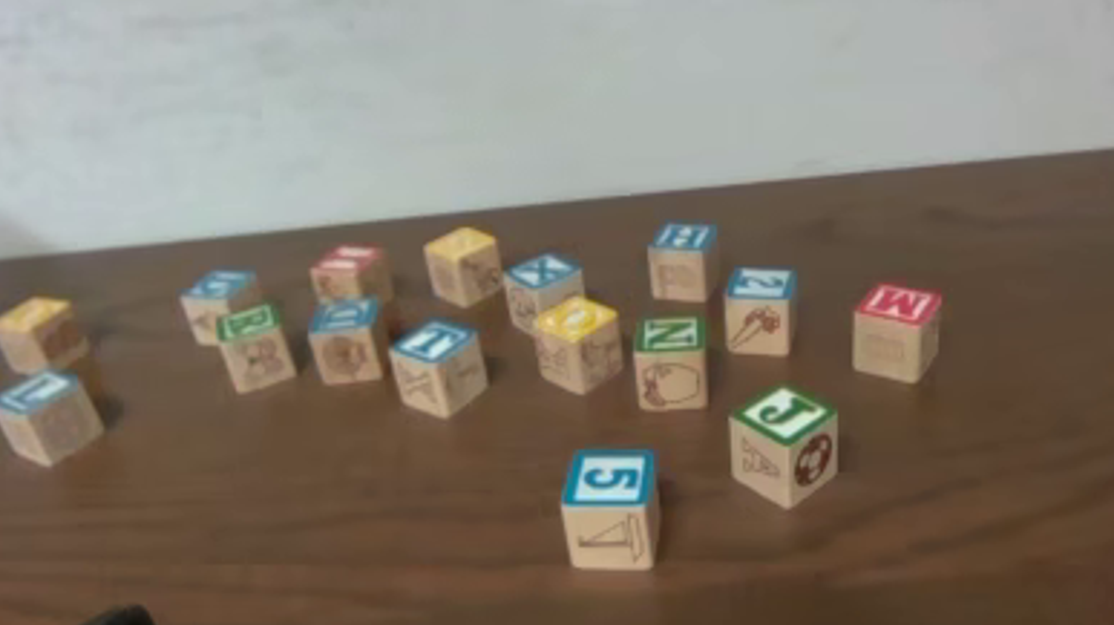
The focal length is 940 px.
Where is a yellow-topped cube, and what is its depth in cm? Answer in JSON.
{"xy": [462, 257], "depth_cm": 49.8}
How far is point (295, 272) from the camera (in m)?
0.57
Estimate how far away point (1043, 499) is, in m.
0.34
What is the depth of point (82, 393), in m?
0.43
